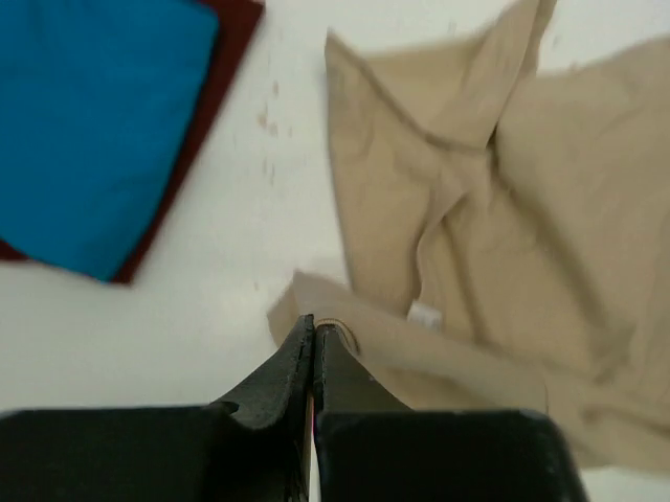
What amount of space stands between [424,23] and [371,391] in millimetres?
361

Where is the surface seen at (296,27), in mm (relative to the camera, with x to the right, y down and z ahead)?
(-40, -200, 357)

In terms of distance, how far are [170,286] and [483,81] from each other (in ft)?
1.005

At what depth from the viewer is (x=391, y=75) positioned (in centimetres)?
34.6

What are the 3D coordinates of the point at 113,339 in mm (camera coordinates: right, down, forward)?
(-177, 66, 314)

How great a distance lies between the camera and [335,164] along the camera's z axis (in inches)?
13.08

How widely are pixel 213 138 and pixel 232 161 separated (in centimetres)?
2.8

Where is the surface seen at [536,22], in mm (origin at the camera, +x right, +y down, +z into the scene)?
(169, -201, 350)

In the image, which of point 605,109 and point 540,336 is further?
point 605,109

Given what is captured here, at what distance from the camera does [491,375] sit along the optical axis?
27.9 cm

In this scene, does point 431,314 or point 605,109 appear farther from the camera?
point 605,109

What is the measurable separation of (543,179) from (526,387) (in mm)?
161

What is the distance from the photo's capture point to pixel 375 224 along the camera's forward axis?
0.322 metres

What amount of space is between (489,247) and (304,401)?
266 millimetres

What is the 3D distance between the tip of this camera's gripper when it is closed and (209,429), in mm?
116

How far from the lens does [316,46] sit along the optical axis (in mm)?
354

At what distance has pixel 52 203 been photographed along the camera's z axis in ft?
0.916

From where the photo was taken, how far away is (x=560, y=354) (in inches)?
11.76

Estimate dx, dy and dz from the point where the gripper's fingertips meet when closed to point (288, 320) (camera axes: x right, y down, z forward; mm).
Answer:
(-32, 25, 159)

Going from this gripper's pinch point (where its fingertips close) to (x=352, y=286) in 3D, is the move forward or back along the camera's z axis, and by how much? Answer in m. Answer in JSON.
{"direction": "forward", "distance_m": 0.166}

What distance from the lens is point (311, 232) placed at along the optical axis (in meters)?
0.323

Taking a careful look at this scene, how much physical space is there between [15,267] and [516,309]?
1.312ft

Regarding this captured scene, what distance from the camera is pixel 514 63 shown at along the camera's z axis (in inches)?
13.49

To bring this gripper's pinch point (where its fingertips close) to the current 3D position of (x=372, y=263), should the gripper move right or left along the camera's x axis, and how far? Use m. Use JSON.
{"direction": "right", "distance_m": 0.032}
